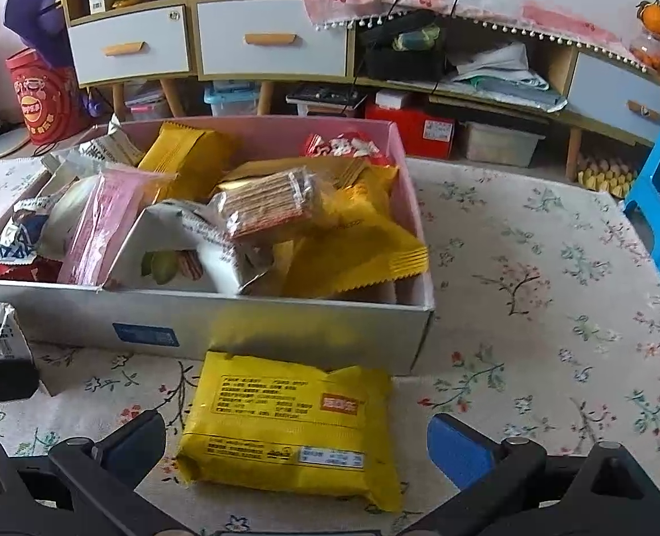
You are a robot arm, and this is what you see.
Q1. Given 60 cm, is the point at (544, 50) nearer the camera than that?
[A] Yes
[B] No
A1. [B]

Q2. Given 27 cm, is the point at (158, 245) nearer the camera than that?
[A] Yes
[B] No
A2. [A]

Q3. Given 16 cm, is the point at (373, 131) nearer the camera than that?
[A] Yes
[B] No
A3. [B]

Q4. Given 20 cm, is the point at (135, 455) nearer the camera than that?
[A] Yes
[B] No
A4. [A]

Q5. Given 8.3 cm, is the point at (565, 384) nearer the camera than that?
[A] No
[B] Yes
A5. [A]

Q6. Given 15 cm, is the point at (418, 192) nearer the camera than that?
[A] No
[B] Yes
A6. [A]

